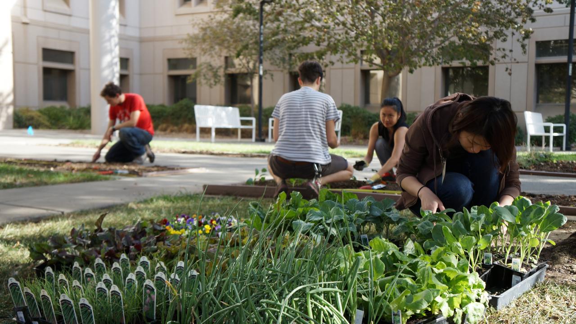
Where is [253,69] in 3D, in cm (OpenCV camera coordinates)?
(-140, -375, 2255)

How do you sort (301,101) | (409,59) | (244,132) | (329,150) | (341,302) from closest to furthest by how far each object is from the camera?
(341,302) → (301,101) → (329,150) → (409,59) → (244,132)

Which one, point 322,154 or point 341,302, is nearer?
point 341,302

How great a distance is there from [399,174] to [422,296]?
177cm

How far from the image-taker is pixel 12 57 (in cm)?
2370

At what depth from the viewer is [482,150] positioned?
297 centimetres

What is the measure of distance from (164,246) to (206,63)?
838 inches

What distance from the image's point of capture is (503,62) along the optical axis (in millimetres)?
18406

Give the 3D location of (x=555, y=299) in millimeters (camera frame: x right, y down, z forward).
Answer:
(1223, 627, 2527)

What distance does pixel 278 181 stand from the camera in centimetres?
567

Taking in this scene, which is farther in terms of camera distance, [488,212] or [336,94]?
[336,94]

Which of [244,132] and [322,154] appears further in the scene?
[244,132]

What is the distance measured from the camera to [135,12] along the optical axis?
90.8 feet

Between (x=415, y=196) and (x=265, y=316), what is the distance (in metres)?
1.85

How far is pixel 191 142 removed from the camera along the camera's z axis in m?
15.8

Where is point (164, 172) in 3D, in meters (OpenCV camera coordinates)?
(-1.81, 0.16, 8.12)

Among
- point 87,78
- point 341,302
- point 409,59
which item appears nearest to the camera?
point 341,302

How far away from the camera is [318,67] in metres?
5.38

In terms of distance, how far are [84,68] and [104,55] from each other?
8.29 meters

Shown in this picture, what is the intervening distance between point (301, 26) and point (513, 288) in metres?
16.4

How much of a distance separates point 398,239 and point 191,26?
2482 cm

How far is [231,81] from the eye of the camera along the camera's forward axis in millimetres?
26016

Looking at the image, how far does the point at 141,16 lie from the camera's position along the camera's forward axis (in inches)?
1097
